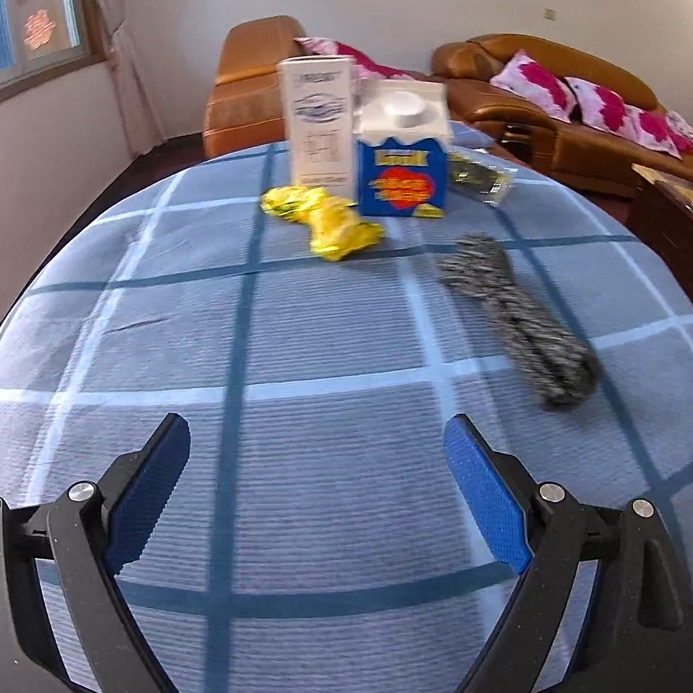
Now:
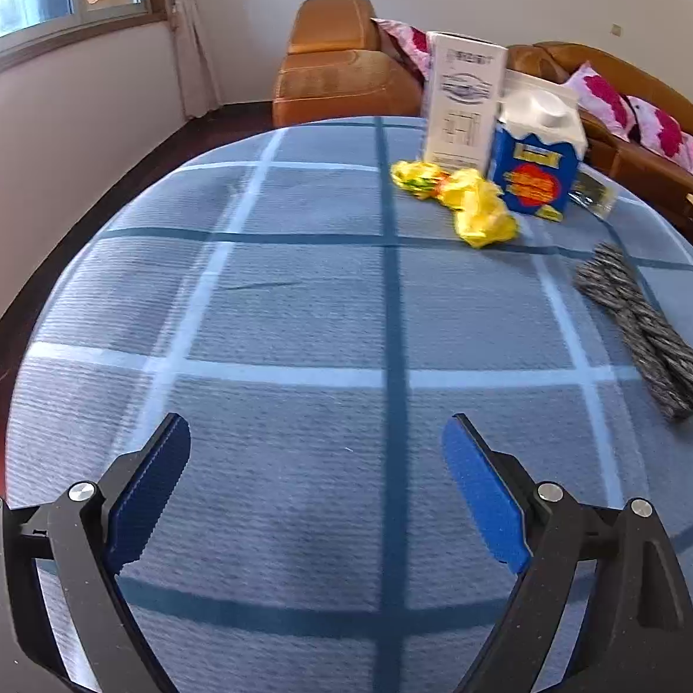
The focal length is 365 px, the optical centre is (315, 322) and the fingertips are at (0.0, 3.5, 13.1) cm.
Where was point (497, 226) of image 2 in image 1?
[347, 237]
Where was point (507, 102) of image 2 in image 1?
[364, 112]
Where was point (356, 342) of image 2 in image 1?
[206, 365]
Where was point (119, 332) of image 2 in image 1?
[34, 375]
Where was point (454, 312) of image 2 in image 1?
[299, 327]
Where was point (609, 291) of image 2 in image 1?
[472, 282]
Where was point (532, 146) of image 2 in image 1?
[393, 150]
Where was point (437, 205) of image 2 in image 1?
[304, 225]
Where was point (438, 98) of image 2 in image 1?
[295, 123]
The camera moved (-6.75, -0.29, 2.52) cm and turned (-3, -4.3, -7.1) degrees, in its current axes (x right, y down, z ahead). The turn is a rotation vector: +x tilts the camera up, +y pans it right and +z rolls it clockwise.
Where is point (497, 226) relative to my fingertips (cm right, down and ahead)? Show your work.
Match in image 1: (347, 237)
Lens distortion: too large to triangulate
Depth ≈ 20.1 cm
Right of the camera ≈ 11.3 cm
Down from the camera ≈ -5.9 cm
Offset = (right, down, depth) − fingertips = (11.3, -5.9, 20.1) − (0.0, 3.5, 13.1) = (11.3, -9.4, 7.0) cm
If I closed now, would that point be between the fingertips? no
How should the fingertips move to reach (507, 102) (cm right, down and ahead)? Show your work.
Match in image 1: (364, 112)
Lens distortion: too large to triangulate
Depth ≈ 20.6 cm
Right of the camera ≈ 14.2 cm
Down from the camera ≈ -16.3 cm
Offset = (right, down, depth) − fingertips = (14.2, -16.3, 20.6) − (0.0, 3.5, 13.1) = (14.2, -19.8, 7.5) cm
If I closed now, would that point be between the fingertips? no
